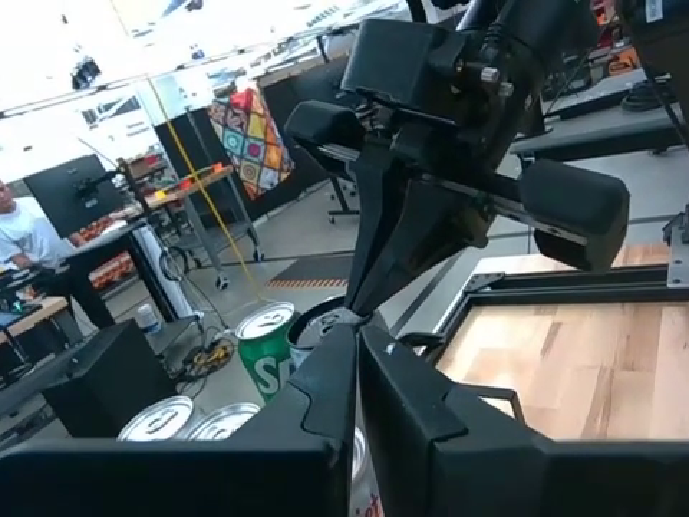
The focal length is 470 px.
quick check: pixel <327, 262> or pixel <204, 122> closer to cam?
pixel <327, 262>
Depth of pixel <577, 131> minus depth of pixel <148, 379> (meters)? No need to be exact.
-1.4 metres
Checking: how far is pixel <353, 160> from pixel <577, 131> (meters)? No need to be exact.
0.9 metres
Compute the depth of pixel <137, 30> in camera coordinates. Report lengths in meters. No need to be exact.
4.4 metres
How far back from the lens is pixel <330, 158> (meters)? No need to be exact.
0.3 metres
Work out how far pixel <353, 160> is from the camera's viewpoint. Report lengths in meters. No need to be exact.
0.3 metres
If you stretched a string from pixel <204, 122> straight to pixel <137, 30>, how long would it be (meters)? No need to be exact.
1.0 metres
